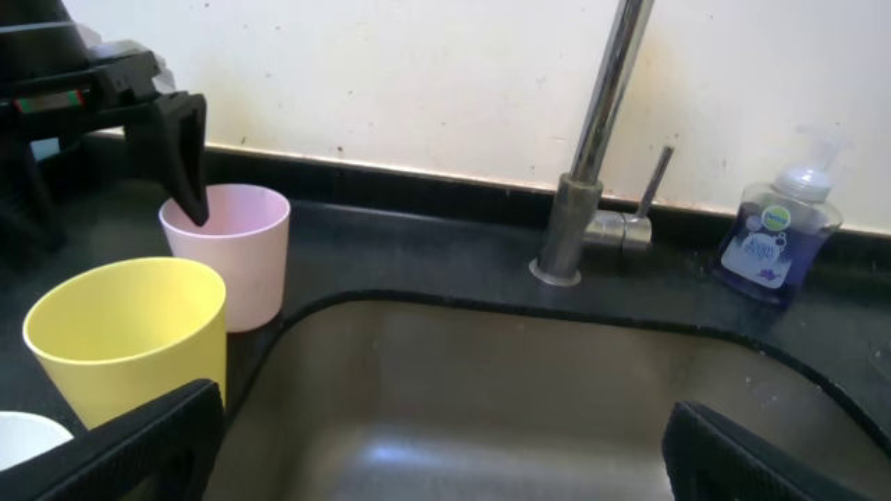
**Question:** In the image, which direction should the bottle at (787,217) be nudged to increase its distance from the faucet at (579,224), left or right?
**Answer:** right

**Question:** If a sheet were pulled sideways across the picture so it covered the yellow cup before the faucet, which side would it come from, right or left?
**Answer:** left

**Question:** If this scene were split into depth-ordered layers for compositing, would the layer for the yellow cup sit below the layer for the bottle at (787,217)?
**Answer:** no

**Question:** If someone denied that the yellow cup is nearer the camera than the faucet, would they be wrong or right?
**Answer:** wrong

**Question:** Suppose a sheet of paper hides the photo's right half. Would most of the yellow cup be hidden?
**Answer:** no

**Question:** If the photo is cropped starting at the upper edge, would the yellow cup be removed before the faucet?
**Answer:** no

